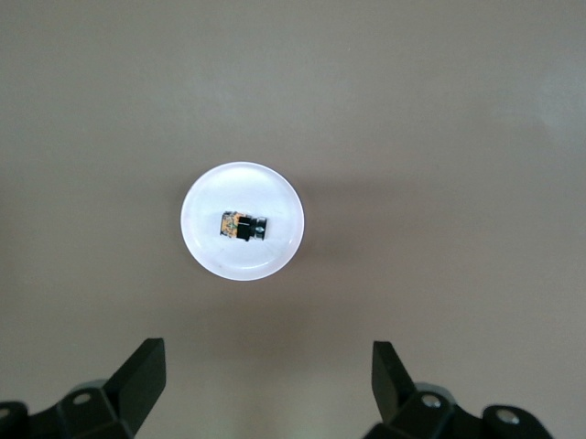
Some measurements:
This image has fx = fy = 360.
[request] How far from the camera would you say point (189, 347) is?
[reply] 598 mm
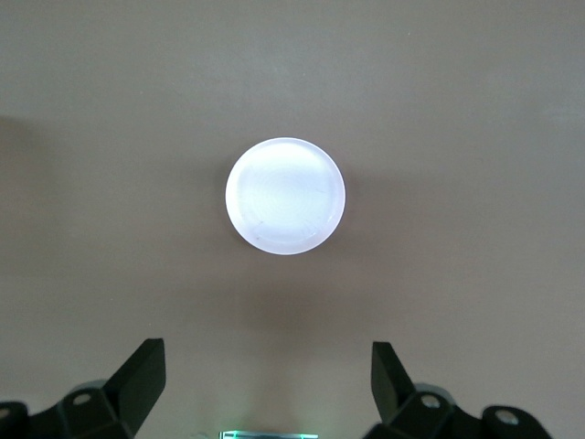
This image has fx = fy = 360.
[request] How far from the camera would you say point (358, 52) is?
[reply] 508 mm
